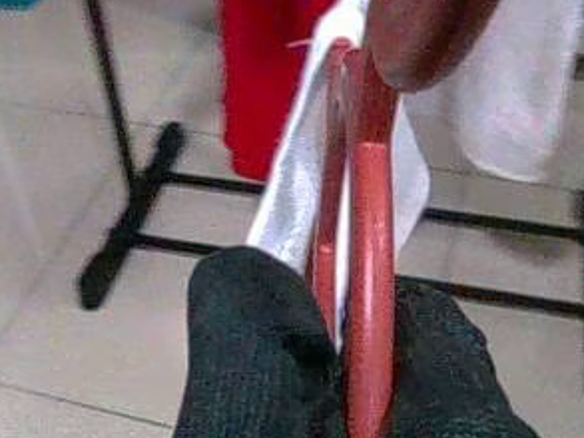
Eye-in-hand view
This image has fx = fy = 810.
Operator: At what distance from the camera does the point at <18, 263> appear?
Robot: approx. 1115 millimetres
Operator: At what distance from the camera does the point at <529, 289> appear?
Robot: approx. 1054 millimetres
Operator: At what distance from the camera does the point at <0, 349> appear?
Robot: approx. 1010 millimetres
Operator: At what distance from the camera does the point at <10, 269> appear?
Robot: approx. 1107 millimetres
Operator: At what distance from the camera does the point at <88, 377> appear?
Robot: approx. 969 millimetres
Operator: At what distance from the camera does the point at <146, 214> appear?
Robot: approx. 1151 millimetres
